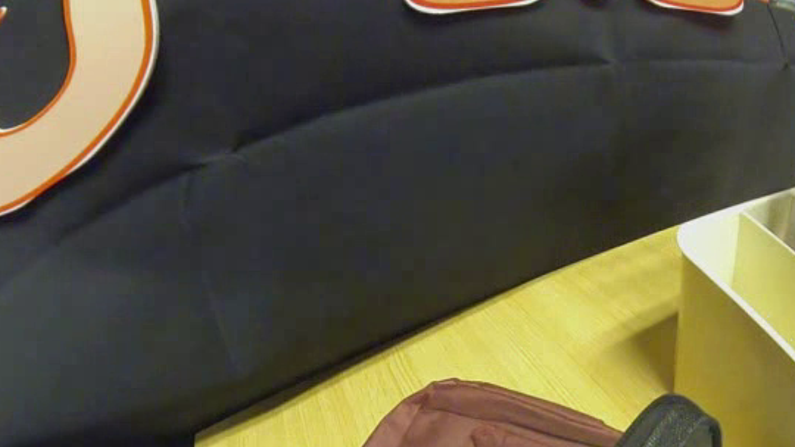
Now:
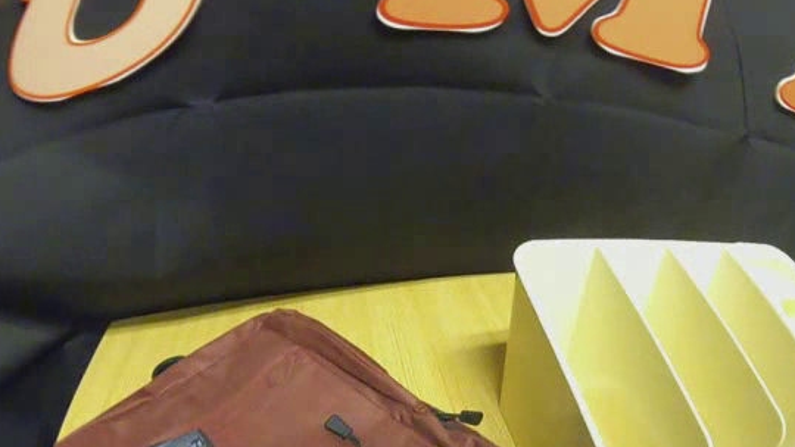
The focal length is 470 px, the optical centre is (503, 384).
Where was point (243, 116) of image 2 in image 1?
[280, 158]
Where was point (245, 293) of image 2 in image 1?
[339, 359]
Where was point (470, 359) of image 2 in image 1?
[617, 358]
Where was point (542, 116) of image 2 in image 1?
[613, 84]
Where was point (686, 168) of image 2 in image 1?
[745, 107]
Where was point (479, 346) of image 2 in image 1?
[619, 341]
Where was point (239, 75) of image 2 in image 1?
[255, 109]
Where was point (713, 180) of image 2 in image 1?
[768, 113]
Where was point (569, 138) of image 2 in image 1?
[642, 102]
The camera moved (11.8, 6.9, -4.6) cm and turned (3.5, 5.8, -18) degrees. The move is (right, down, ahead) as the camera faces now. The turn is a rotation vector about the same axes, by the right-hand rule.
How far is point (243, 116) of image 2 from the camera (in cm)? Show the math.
In image 1: (280, 158)
Lens distortion: too large to triangulate
Depth by eye ≈ 33.0 cm
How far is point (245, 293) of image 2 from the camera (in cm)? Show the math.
In image 1: (339, 359)
Lens distortion: too large to triangulate
Depth by eye ≈ 53.9 cm
